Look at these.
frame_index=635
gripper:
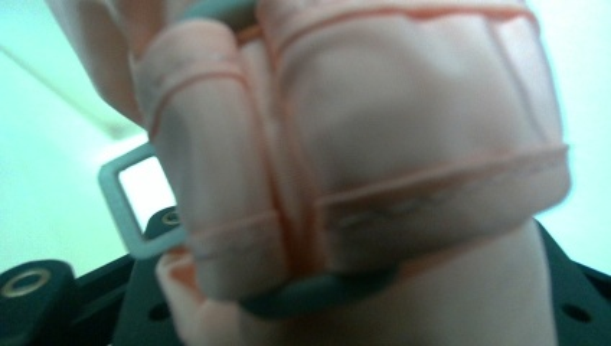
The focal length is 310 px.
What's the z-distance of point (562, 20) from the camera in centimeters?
about 33.2 cm
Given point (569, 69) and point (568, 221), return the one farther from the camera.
point (569, 69)
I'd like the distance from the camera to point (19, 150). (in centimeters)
about 29.1 cm
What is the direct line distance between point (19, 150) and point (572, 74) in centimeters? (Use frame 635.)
about 54.3 cm
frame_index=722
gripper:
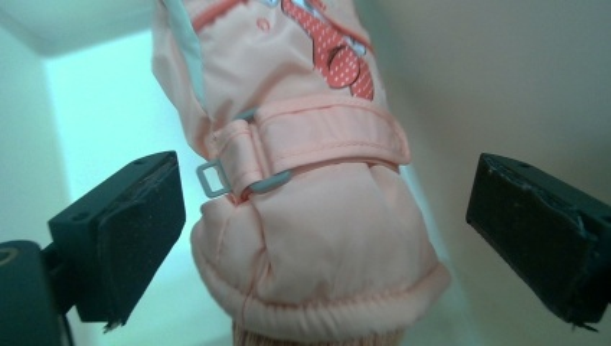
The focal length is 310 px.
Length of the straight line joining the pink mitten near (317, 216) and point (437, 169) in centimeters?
about 11.2 cm
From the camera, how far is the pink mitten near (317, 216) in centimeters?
about 8.2 cm
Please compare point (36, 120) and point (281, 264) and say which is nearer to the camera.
point (281, 264)
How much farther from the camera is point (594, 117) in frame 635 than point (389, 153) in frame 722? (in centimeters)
19.9 cm
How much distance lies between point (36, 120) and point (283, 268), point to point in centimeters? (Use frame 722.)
about 19.1 cm
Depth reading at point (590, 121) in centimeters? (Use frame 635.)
about 29.7 cm
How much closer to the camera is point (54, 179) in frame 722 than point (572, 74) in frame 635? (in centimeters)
13.0 cm
